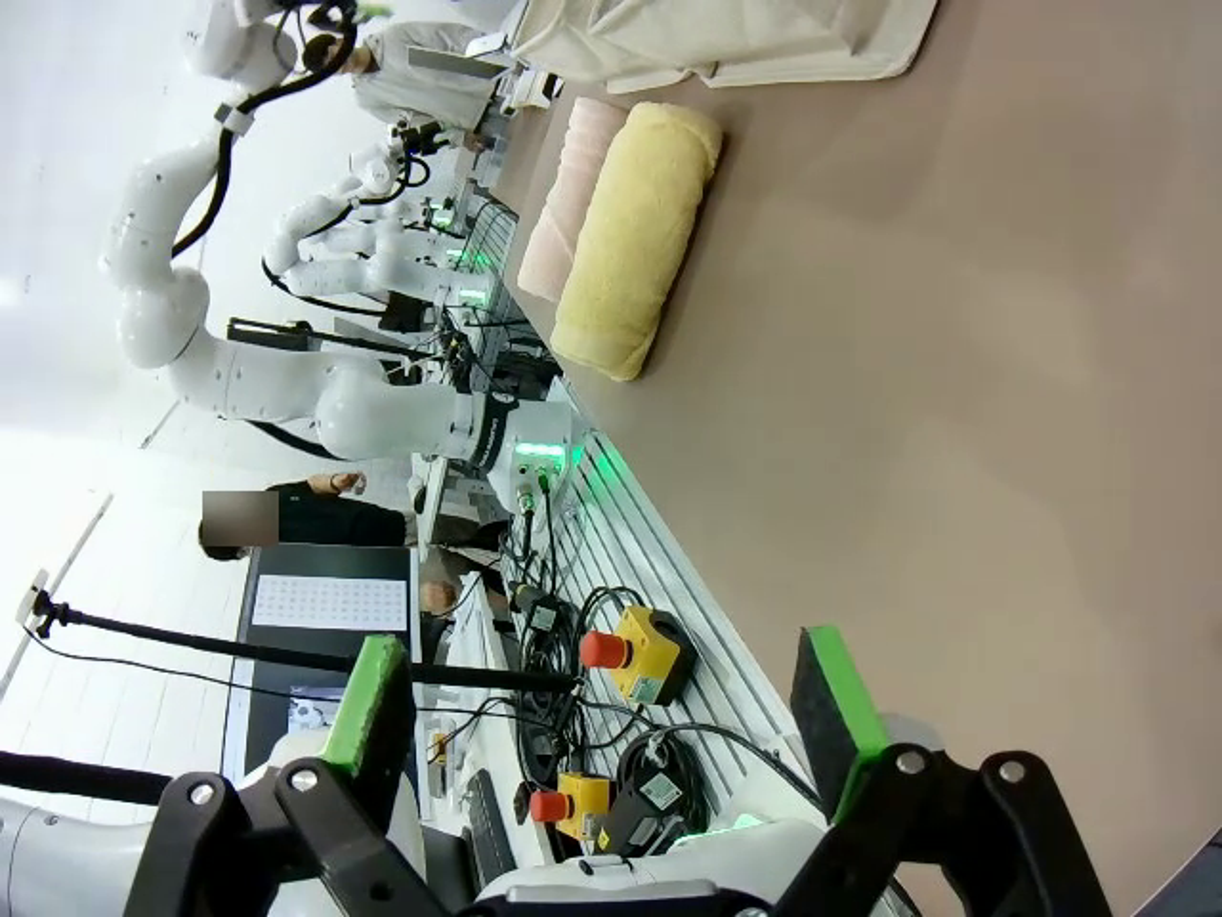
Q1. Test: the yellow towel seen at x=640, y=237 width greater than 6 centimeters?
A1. yep

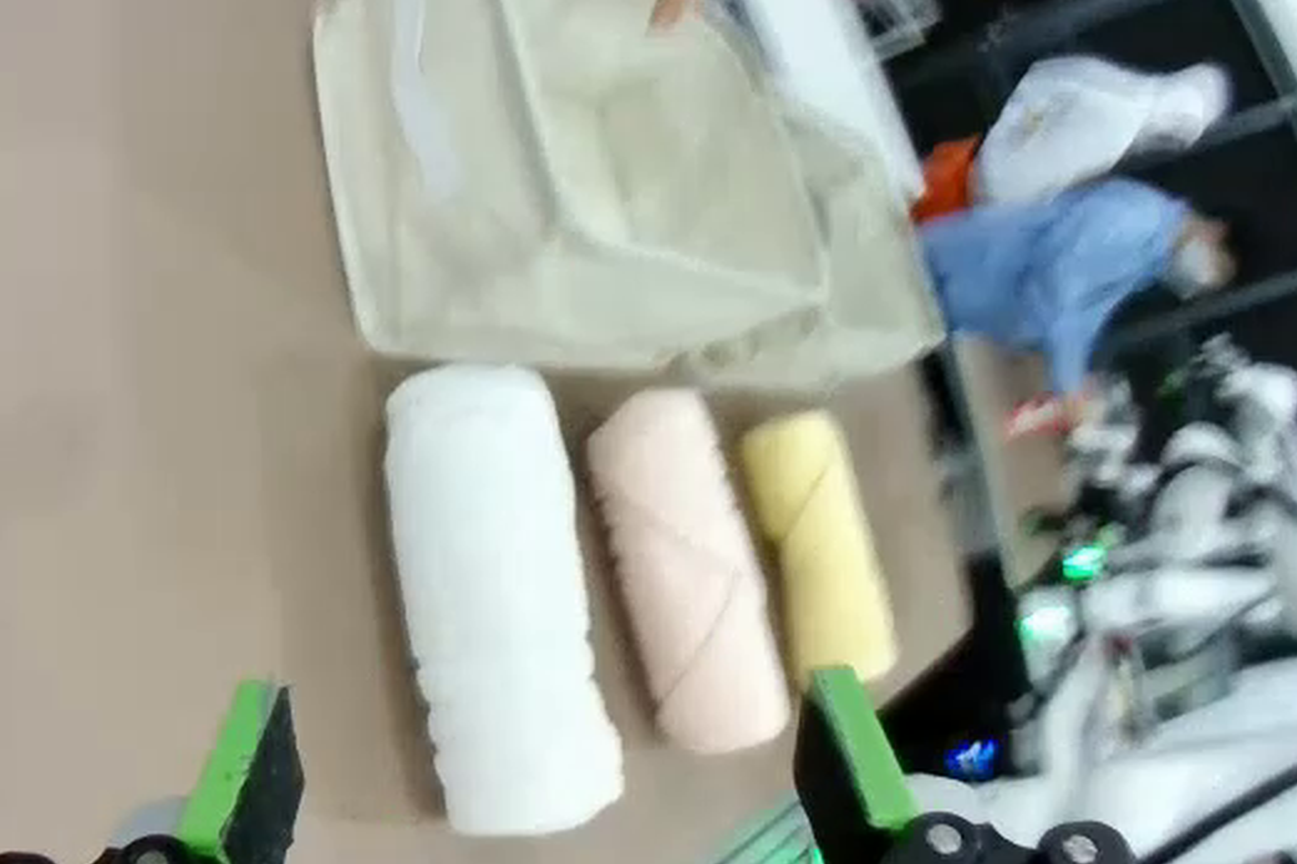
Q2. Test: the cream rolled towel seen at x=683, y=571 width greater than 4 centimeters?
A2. yep

